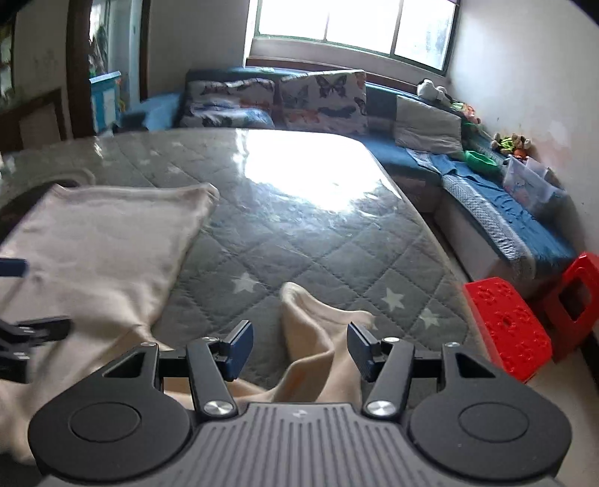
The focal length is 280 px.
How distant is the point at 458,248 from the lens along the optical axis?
1.35 metres

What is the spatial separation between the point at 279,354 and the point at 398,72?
2919 mm

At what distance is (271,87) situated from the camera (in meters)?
1.63

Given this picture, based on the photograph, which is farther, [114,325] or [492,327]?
[492,327]

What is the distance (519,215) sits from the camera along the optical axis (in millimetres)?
1170

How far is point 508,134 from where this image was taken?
156.5 cm

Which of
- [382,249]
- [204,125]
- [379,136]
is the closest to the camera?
[382,249]

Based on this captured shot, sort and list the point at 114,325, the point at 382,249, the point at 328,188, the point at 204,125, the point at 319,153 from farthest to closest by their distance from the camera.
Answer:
the point at 204,125 > the point at 319,153 > the point at 328,188 > the point at 382,249 > the point at 114,325

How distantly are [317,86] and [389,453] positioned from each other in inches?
77.54

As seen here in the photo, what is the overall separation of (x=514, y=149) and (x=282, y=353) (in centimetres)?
217.1

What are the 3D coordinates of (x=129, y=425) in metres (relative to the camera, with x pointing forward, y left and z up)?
(0.045, 0.038, -0.037)

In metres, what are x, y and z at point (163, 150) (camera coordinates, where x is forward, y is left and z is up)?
(0.418, 0.237, 0.188)

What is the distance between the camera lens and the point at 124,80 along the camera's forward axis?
2.78 m

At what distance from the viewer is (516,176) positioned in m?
1.31

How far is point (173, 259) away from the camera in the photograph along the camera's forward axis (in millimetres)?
225

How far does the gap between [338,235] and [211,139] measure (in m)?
0.34

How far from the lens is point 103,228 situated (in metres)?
0.25

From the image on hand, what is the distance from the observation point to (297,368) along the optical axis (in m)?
0.13

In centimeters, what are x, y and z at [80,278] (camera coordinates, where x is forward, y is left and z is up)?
(19.5, 19.9, -1.8)

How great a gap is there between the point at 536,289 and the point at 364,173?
129.5 cm

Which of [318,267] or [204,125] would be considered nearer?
[318,267]

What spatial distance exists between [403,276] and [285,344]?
0.446 ft

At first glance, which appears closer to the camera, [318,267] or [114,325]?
[114,325]
